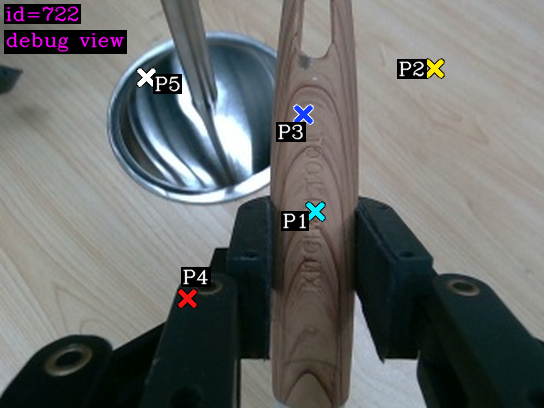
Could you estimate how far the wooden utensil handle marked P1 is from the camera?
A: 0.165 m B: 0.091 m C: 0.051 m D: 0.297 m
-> B
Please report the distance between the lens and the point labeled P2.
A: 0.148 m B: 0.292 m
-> B
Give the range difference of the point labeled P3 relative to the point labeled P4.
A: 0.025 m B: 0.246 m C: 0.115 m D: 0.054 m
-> A
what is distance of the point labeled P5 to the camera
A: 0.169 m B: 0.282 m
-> B
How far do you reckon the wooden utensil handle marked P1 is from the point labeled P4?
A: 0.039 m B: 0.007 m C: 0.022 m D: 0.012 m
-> A
